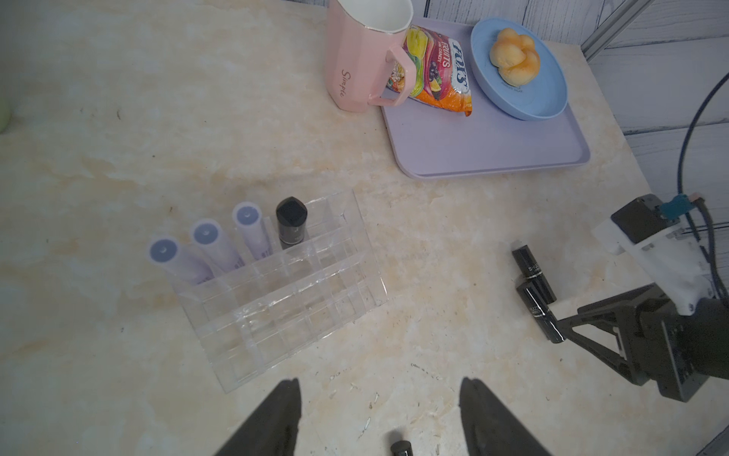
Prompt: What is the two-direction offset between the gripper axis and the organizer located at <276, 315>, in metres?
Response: The gripper should go 0.089 m to the left and 0.076 m down.

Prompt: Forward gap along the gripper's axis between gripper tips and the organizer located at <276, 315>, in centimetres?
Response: The organizer located at <276, 315>: 12.0 cm.

